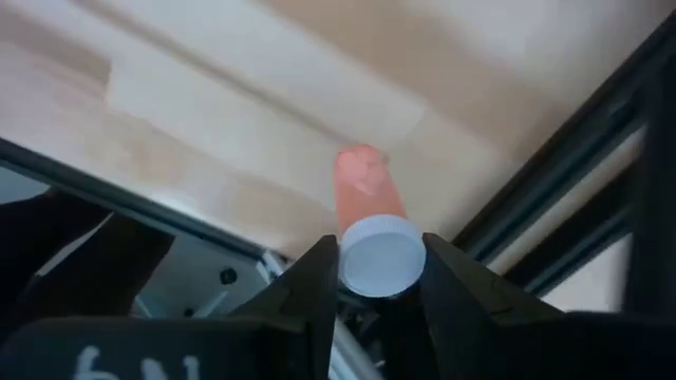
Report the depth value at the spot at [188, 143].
about 20.1 cm
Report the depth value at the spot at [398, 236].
about 9.6 cm
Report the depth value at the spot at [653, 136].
about 15.6 cm
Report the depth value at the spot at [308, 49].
about 17.0 cm
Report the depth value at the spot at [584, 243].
about 21.5 cm
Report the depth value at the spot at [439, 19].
about 16.2 cm
